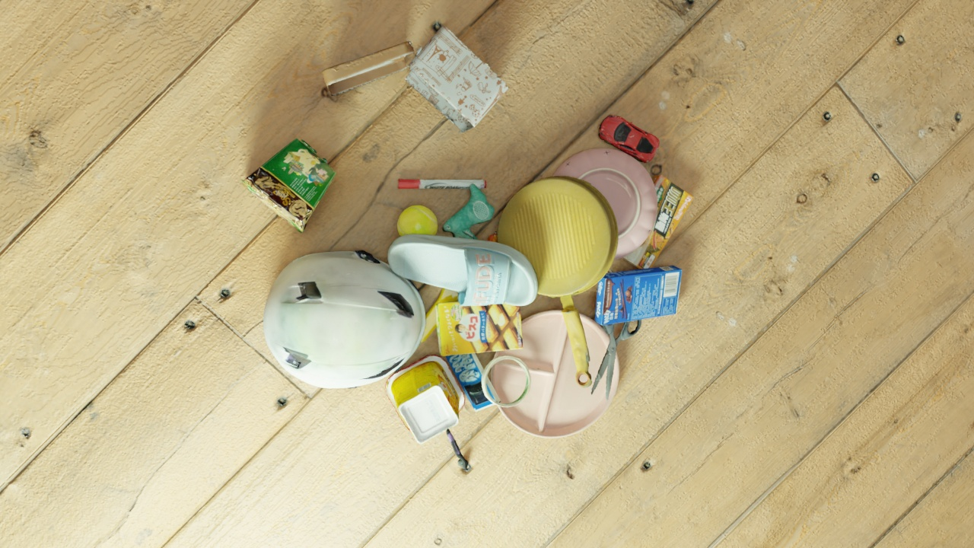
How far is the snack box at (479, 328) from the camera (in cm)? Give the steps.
Endpoints: (436, 329), (521, 322)
Actual span ~ 14.2 cm
Span in the image = sqrt((521 - 436)**2 + (329 - 322)**2) = 85 px
Focal length ~ 700 px
Distance from the camera = focal length * actual span / span in the image = 700 * 14.2 / 85 = 116.9 cm
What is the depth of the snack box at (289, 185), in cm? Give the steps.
Endpoints: (245, 178), (304, 229)
Actual span ~ 12.0 cm
Span in the image = sqrt((304 - 245)**2 + (229 - 178)**2) = 78 px
Distance from the camera = focal length * actual span / span in the image = 700 * 12.0 / 78 = 107.7 cm
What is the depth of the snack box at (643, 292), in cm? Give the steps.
Endpoints: (595, 300), (679, 290)
Actual span ~ 14.4 cm
Span in the image = sqrt((679 - 595)**2 + (300 - 290)**2) = 85 px
Distance from the camera = focal length * actual span / span in the image = 700 * 14.4 / 85 = 118.6 cm
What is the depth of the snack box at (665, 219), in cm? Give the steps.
Endpoints: (670, 180), (639, 268)
Actual span ~ 16.1 cm
Span in the image = sqrt((670 - 639)**2 + (268 - 180)**2) = 93 px
Distance from the camera = focal length * actual span / span in the image = 700 * 16.1 / 93 = 121.2 cm
